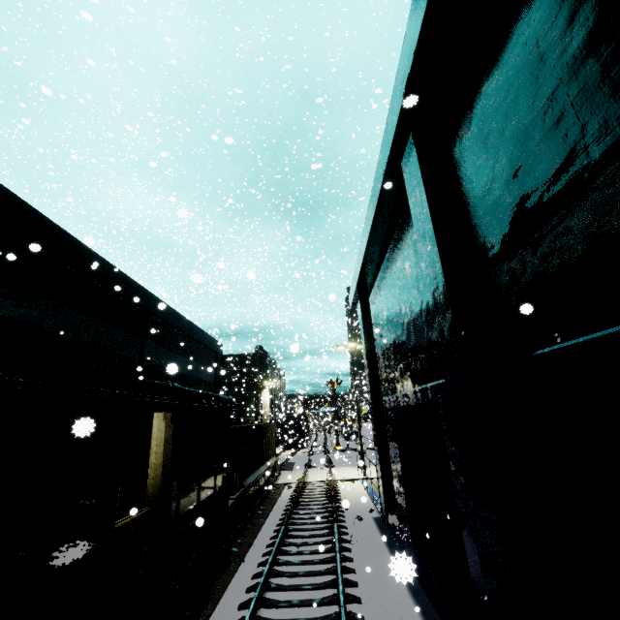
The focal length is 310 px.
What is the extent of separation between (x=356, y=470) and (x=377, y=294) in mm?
18041

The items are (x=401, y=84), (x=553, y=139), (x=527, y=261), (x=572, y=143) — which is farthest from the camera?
(x=401, y=84)

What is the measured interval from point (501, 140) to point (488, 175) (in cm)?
50

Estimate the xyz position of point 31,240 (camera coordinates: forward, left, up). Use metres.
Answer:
(9.51, 8.54, 2.12)

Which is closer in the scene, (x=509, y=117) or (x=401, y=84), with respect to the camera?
(x=509, y=117)

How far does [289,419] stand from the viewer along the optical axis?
4709cm

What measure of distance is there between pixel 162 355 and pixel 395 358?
12851 millimetres

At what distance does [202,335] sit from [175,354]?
409 centimetres

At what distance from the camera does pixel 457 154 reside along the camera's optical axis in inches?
223

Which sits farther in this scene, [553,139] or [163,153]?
[163,153]

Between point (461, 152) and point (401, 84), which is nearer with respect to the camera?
point (461, 152)

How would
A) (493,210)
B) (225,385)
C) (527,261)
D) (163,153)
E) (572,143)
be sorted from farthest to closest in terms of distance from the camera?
(225,385)
(163,153)
(493,210)
(527,261)
(572,143)

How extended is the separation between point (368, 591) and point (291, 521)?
619 cm

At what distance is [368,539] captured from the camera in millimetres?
11672

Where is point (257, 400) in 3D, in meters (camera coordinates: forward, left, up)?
(44.03, 7.50, -12.87)

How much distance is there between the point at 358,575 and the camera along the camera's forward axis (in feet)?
29.0

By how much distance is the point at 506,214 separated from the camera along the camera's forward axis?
4406 millimetres

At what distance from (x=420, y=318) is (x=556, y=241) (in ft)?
16.0

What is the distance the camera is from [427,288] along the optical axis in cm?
628

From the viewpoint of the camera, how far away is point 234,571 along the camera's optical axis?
386 inches

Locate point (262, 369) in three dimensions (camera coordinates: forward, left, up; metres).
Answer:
(49.84, 7.71, -9.58)

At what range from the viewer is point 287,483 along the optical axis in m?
22.2

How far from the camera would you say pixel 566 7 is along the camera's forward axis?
320cm
